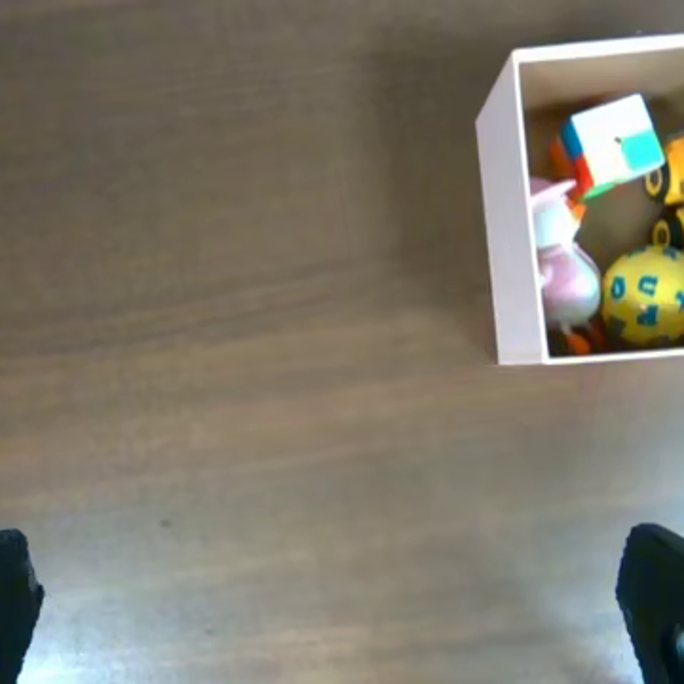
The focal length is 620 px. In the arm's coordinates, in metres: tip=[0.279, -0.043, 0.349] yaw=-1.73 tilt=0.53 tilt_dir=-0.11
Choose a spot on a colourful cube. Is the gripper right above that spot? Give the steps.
Colourful cube: at (605, 145)
Going straight down, the gripper lands at: (346, 424)
Gap right in the image ~ 0.171 m
Gap up in the image ~ 0.191 m
Image right, in the arm's axes = (cos(yaw), sin(yaw)) = (cos(-1.73), sin(-1.73)) = (-0.159, -0.987)
Image up, in the arm's axes = (-sin(yaw), cos(yaw)) = (0.987, -0.159)
Move = gap right * image right + gap up * image up = 0.171 * (-0.159, -0.987) + 0.191 * (0.987, -0.159) = (0.161, -0.199) m
New position = tip + move = (0.279, -0.043) + (0.161, -0.199) = (0.440, -0.242) m
Distance to move = sqrt(0.161**2 + (-0.199)**2) = 0.256 m
Lined up (within 0.02 m)? 0.256 >= 0.02, so no
